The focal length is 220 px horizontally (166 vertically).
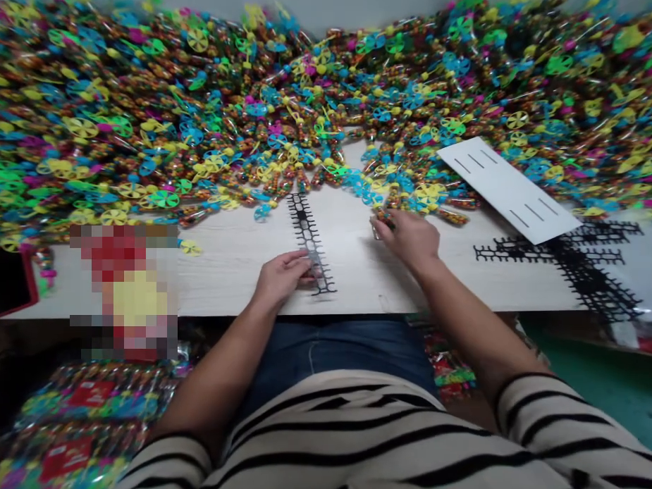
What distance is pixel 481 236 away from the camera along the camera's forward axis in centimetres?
45.4

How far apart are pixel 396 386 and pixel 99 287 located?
0.50 metres

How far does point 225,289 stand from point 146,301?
14.5 cm

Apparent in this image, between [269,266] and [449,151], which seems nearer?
[269,266]

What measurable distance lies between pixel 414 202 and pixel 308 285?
304 mm

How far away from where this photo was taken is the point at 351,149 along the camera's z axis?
1.675 feet

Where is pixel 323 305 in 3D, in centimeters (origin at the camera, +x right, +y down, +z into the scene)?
(-0.5, 13.8, 38.6)

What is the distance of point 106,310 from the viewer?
1.218 feet

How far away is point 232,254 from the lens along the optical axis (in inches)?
16.31

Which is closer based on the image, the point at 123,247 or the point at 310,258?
the point at 123,247

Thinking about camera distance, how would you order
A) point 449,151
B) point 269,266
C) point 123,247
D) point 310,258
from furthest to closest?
point 449,151, point 310,258, point 269,266, point 123,247

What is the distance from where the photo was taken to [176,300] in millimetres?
416

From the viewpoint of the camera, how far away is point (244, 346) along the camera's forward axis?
0.916 ft

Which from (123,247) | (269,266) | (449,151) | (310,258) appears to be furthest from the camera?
(449,151)

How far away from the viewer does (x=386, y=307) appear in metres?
0.39

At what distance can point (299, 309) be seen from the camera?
0.38 m

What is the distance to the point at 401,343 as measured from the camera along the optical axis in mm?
411

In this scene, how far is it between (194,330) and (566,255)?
0.93 metres

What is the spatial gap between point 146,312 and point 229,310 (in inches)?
6.00

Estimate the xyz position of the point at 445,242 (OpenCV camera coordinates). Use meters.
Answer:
(0.234, -0.006, 0.446)

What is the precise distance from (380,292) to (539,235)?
332mm

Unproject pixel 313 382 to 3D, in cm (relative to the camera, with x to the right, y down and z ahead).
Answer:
(-1.7, 23.6, 29.6)

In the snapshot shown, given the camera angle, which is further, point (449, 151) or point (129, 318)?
point (449, 151)
